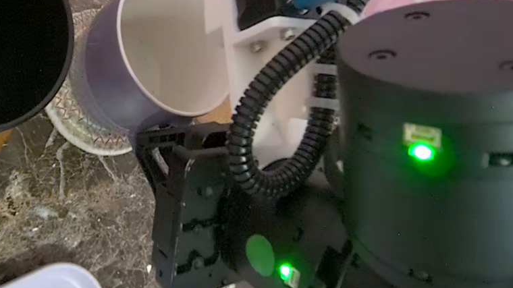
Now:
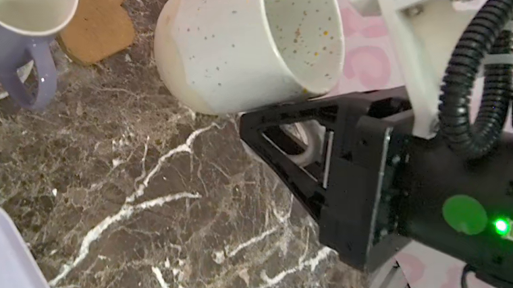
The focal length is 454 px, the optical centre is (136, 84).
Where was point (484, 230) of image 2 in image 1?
moved
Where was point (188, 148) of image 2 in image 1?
hidden
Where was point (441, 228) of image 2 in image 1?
moved
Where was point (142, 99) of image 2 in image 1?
hidden
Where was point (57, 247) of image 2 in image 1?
out of view
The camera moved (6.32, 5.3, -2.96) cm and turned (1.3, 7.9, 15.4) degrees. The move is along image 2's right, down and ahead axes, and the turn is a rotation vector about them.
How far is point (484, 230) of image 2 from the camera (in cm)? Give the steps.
In image 1: it moved, so can't triangulate
Estimated depth ~ 18.1 cm
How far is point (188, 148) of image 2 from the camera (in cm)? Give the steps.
In image 1: hidden, so can't triangulate
Estimated depth ~ 46.5 cm
